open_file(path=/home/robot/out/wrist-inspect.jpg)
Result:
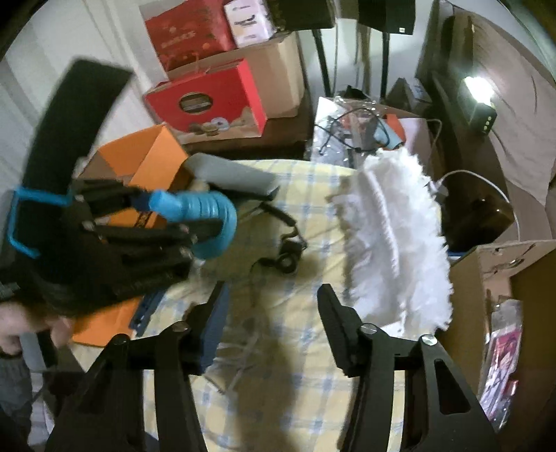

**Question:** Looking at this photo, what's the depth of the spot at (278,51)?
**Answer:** I'd estimate 0.404 metres.

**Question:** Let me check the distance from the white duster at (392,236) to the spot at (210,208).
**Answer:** About 0.149 metres, straight-line.

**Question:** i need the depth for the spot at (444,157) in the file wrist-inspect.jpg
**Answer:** It's 0.377 metres away.

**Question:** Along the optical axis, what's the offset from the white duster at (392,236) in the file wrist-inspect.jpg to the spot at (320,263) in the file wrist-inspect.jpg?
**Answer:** I'd say 0.050 metres.

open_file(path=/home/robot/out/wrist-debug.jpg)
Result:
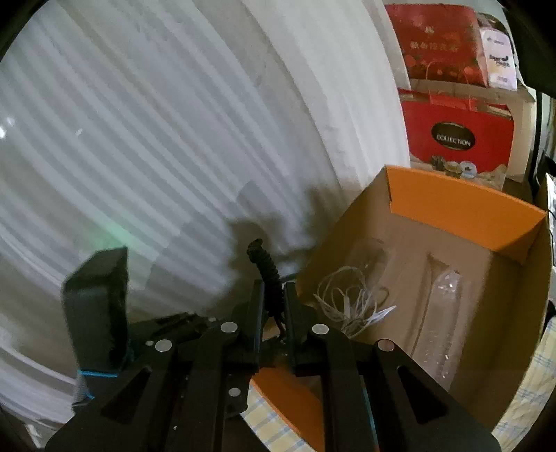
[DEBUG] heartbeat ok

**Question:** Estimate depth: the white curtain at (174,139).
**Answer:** Around 0.245 metres.

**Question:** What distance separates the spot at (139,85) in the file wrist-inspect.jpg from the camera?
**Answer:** Estimated at 0.456 metres.

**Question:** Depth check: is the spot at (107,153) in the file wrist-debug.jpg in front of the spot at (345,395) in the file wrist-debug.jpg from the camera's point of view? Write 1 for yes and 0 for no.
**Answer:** 0

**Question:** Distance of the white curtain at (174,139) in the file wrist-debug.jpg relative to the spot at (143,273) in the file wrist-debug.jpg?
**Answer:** They're about 0.235 metres apart.

